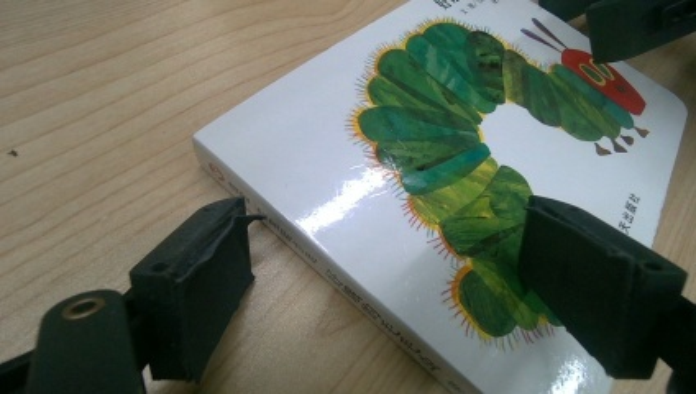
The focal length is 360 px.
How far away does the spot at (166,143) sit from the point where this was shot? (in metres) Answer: 0.12 metres.
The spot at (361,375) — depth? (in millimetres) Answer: 100 millimetres.
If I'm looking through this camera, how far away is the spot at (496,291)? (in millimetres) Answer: 91 millimetres.
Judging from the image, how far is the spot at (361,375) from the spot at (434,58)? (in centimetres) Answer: 12 centimetres.
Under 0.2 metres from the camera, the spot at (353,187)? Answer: Yes.
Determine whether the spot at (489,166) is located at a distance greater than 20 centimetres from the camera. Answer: No.
